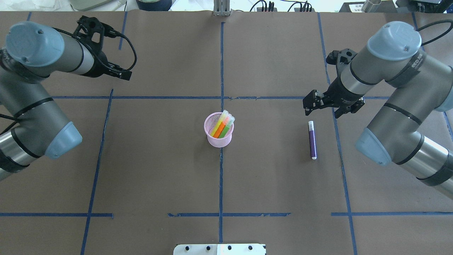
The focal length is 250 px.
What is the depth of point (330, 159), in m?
0.821
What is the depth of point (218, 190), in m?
0.784
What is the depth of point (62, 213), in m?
0.749
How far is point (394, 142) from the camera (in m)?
0.475
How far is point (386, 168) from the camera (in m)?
0.815
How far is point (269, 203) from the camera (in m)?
0.768
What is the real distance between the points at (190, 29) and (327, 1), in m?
0.706
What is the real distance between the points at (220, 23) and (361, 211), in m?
0.855
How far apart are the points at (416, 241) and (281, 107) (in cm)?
57.2
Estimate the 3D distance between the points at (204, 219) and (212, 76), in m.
0.504
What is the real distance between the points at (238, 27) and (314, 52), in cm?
32.2
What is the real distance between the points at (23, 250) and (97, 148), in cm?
34.2
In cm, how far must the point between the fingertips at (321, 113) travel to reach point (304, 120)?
12.8
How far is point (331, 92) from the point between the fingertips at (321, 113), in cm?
13.2
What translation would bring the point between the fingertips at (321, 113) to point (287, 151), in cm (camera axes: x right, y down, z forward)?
-8.1, 12.1, 8.8
